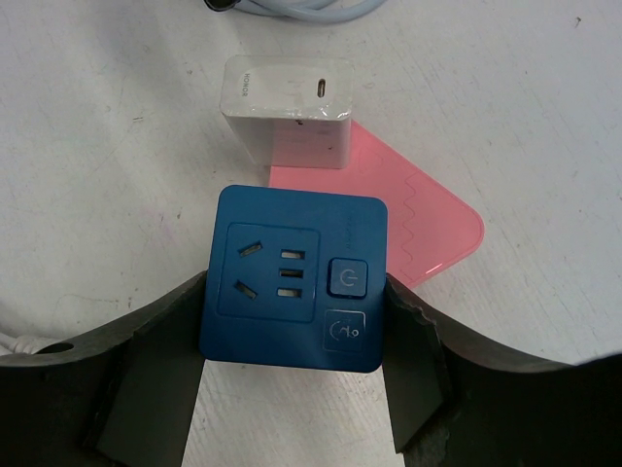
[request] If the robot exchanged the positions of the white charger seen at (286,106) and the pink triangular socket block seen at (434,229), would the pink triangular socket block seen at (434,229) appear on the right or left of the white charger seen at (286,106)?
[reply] left
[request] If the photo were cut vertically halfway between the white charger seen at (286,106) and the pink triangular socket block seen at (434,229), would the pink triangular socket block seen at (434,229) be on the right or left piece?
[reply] right
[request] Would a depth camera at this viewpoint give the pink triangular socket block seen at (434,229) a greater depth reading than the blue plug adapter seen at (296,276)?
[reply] yes
